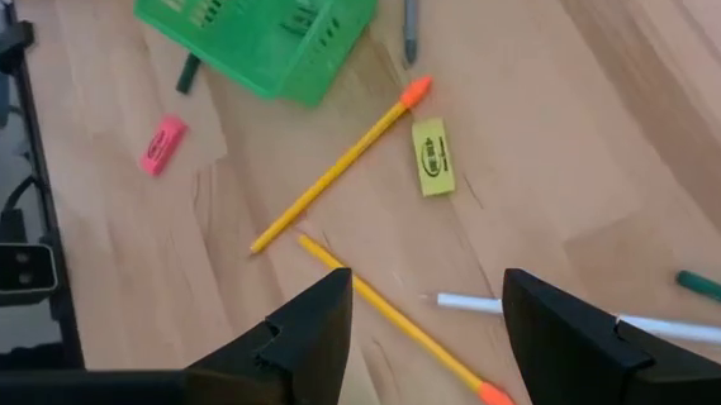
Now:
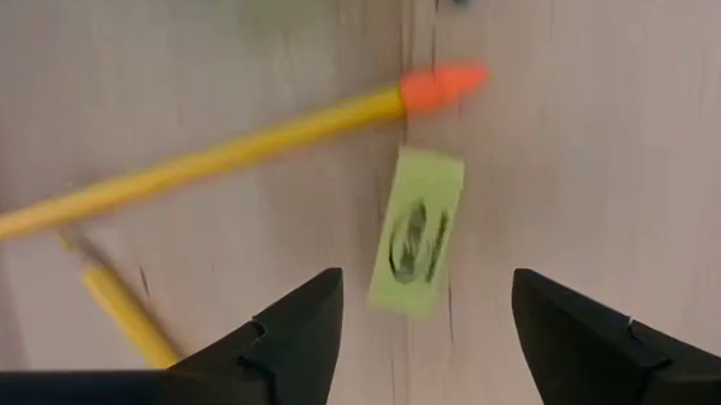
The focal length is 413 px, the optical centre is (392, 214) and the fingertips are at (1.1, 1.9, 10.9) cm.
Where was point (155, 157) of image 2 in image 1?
[317, 179]
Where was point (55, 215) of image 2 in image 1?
[285, 219]
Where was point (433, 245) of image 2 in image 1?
[441, 153]
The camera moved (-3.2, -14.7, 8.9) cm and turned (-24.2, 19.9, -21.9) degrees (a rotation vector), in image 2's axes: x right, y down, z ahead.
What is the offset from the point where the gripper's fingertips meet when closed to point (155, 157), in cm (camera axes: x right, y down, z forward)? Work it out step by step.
In image 1: (317, 179)
Lens distortion: small
Without the rotation = (317, 179) rotated by (24.2, -19.9, 21.9) degrees = (192, -102)
Disparity in y = -102 - 157 = -259 px
Pixels from centre = -102 - 214 = -316 px
Depth = (focal length · move down - pixels from centre · move ahead) / disparity = (413 · (-14.7) - (-316) · 8.9) / (-259) = (-6071.1 - (-2812.4)) / (-259) = -3258.7 / (-259) = 12.6 cm
Right of the camera = (x - centre x) · depth / focal length = (155 - 392) · 12.6 / 413 = -7.2 cm
Down from the camera = (y - centre y) · depth / focal length = (157 - 214) · 12.6 / 413 = -1.7 cm
Offset = (right, down, depth) - fingertips = (-7.2, -1.7, 12.6) - (1.1, 1.9, 10.9) = (-8.3, -3.6, 1.7) cm
Between the fingers? no
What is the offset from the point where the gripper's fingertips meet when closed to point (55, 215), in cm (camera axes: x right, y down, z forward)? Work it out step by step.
In image 1: (285, 219)
Lens distortion: small
Without the rotation = (285, 219) rotated by (24.2, -19.9, 21.9) degrees = (132, -69)
Disparity in y = -69 - 215 = -284 px
Pixels from centre = -69 - 214 = -283 px
Depth = (focal length · move down - pixels from centre · move ahead) / disparity = (413 · (-14.7) - (-283) · 8.9) / (-284) = (-6071.1 - (-2518.7)) / (-284) = -3552.4 / (-284) = 12.5 cm
Right of the camera = (x - centre x) · depth / focal length = (55 - 392) · 12.5 / 413 = -10.2 cm
Down from the camera = (y - centre y) · depth / focal length = (215 - 214) · 12.5 / 413 = 0.0 cm
Offset = (right, down, depth) - fingertips = (-10.2, 0.0, 12.5) - (1.1, 1.9, 10.9) = (-11.3, -1.9, 1.6) cm
Between the fingers? no
